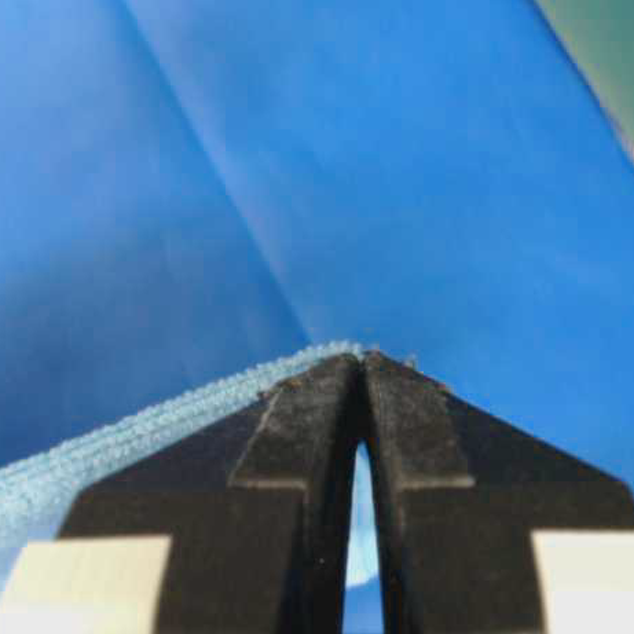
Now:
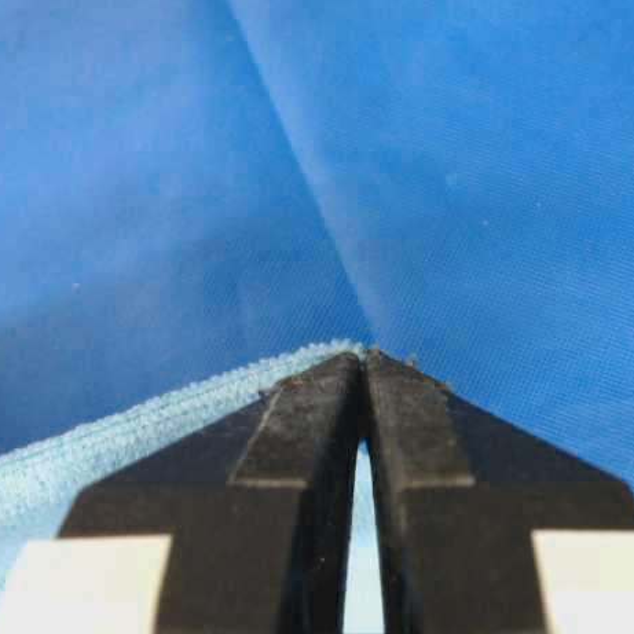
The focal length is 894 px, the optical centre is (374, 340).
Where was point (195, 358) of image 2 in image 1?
[108, 278]
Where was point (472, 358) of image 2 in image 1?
[319, 263]
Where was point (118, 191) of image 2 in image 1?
[40, 163]
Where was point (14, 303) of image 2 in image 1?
out of view
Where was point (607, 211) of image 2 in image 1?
[415, 152]
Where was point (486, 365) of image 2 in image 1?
[330, 267]
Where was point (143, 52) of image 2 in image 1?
[53, 61]
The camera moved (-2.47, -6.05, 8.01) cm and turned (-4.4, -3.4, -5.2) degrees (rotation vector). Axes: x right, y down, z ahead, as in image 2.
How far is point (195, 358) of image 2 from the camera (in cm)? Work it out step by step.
Match in image 1: (108, 278)
Lens distortion: small
Corrected for the turn = (108, 278) rotated by (4.4, 3.4, 5.2) degrees = (172, 189)
Shift in y = 189 - 358 = -169 px
Pixels from centre = 189 - 340 = -151 px
Depth = (focal length * move down - pixels from centre * move ahead) / shift = (894 * (-6.05) - (-151) * 8.01) / (-169) = (-5408.7 - (-1209.51)) / (-169) = -4199.19 / (-169) = 24.8 cm
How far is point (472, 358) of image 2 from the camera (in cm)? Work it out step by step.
Match in image 1: (319, 263)
Lens distortion: small
Corrected for the turn = (319, 263) rotated by (4.4, 3.4, 5.2) degrees = (382, 191)
Shift in y = 191 - 358 = -167 px
Pixels from centre = 191 - 340 = -149 px
Depth = (focal length * move down - pixels from centre * move ahead) / shift = (894 * (-6.05) - (-149) * 8.01) / (-167) = (-5408.7 - (-1193.49)) / (-167) = -4215.21 / (-167) = 25.2 cm
